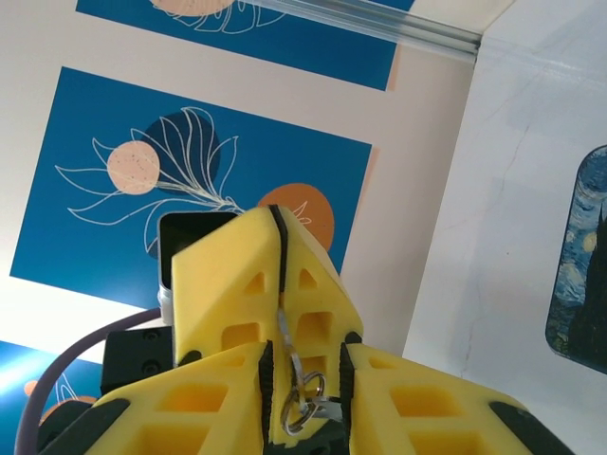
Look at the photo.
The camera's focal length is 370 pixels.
From the lens, the spot at x=388, y=339 is about 72.7 cm away.
The thin grey metal key at x=283, y=323 sits 9.6 cm from the camera.
From the thin grey metal key at x=283, y=323 to the spot at x=65, y=104 it is 81.5 cm.
As for the spot at x=237, y=304 and the spot at x=396, y=103, the farther away is the spot at x=396, y=103.
The spot at x=65, y=104 lies at roughly 71.8 cm from the camera.
Of the spot at x=476, y=204 and the spot at x=42, y=107, nearest the camera position is the spot at x=476, y=204.
